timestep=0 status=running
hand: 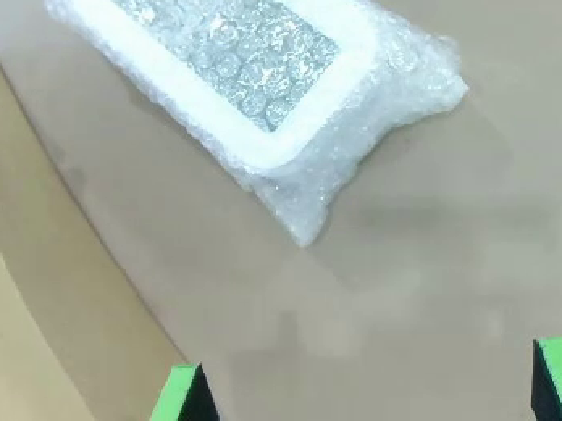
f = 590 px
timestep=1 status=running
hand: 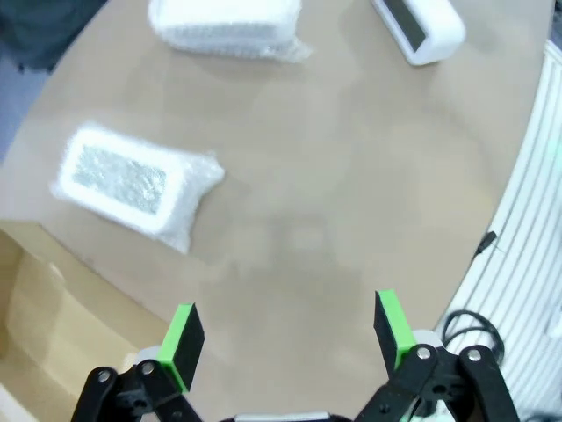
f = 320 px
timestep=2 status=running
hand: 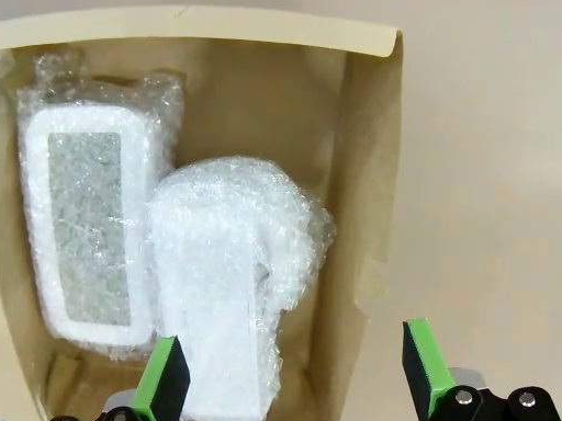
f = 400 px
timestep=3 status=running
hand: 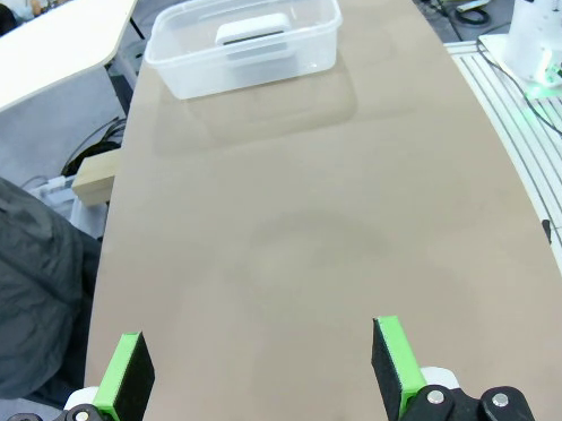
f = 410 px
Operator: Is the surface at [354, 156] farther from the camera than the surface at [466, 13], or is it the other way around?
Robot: I'd go with the surface at [466, 13].
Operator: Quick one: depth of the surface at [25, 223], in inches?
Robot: Roughly 21.6 inches.
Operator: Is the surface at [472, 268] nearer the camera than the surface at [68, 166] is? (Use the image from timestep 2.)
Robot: No.
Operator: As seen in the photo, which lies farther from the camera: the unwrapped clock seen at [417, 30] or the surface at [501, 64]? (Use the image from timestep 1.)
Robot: The surface at [501, 64] lies farther out.
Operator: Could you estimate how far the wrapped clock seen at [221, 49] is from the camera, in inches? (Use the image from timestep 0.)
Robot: Close to 8.5 inches.
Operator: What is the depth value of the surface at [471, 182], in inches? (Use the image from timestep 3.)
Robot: The camera is 20.1 inches from the surface at [471, 182].
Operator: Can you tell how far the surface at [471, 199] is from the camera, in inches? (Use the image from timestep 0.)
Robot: The depth is 9.4 inches.
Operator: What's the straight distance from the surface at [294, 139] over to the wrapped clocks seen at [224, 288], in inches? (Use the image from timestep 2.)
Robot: 4.4 inches
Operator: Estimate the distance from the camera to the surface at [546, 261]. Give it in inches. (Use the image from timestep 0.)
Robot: It's roughly 8.9 inches from the lens.
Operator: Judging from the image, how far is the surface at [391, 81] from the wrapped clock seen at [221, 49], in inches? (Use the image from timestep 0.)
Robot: I'd say 2.5 inches.
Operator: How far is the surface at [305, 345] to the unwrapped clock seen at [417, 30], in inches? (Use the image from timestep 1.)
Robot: Close to 14.1 inches.
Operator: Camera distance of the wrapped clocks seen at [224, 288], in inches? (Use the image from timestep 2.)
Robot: It's 6.8 inches away.
